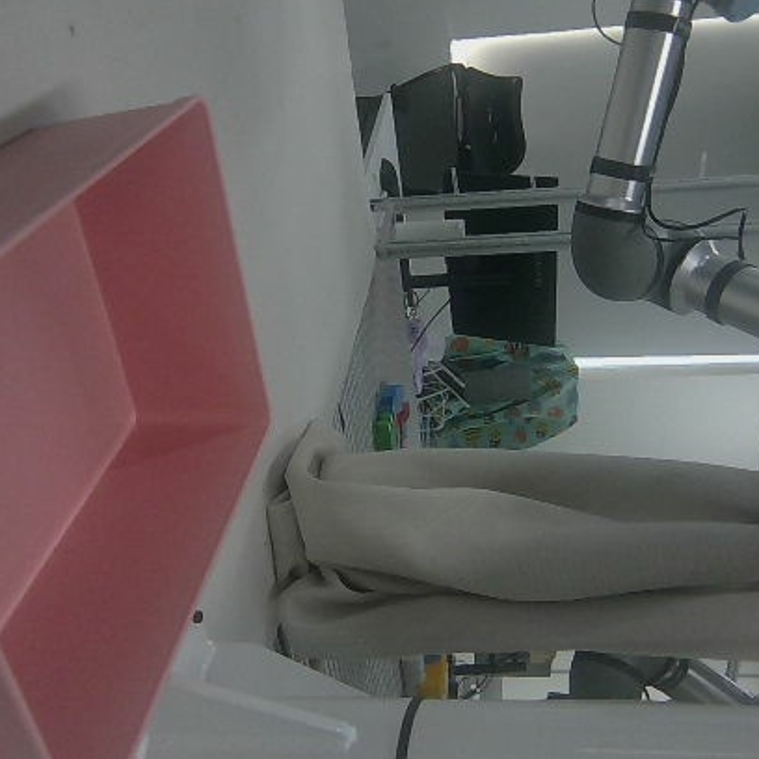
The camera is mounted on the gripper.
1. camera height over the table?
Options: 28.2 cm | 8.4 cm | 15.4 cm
28.2 cm
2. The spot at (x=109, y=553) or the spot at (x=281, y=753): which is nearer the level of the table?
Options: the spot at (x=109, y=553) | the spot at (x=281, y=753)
the spot at (x=109, y=553)
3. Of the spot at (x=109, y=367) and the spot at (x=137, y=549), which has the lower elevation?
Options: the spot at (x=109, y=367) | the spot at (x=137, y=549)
the spot at (x=109, y=367)
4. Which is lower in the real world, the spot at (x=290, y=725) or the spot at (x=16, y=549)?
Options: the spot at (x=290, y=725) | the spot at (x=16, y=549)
the spot at (x=16, y=549)
